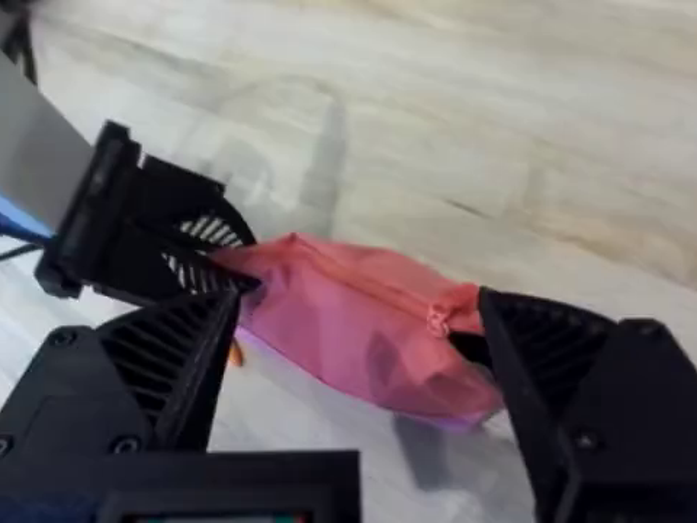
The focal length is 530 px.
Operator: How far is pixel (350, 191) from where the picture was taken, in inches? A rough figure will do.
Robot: About 17 inches
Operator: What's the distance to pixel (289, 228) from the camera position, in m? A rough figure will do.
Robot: About 0.44 metres
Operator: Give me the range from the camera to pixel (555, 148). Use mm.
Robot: About 371 millimetres
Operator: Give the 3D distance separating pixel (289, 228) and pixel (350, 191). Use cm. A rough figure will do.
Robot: About 6 centimetres
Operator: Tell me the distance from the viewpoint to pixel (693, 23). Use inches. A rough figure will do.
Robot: About 14 inches
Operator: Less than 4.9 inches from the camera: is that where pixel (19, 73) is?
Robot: No
